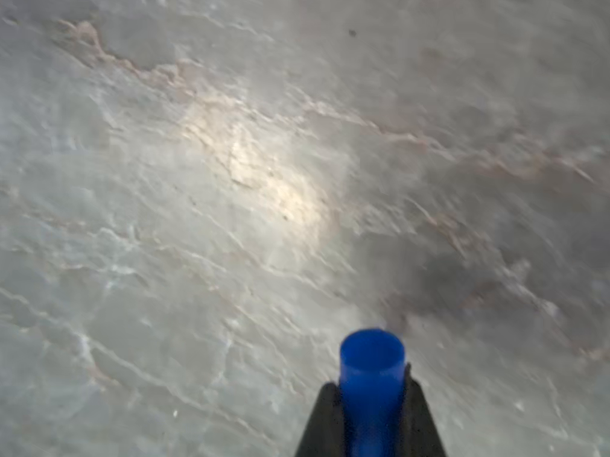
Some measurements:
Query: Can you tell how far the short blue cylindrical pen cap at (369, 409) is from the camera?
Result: 82 millimetres.
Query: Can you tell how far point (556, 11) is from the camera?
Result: 76 millimetres.
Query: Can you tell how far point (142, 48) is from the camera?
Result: 106 millimetres.
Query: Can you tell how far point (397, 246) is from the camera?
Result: 108 millimetres.
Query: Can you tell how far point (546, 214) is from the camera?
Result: 94 millimetres.
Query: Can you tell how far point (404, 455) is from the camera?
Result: 74 millimetres.
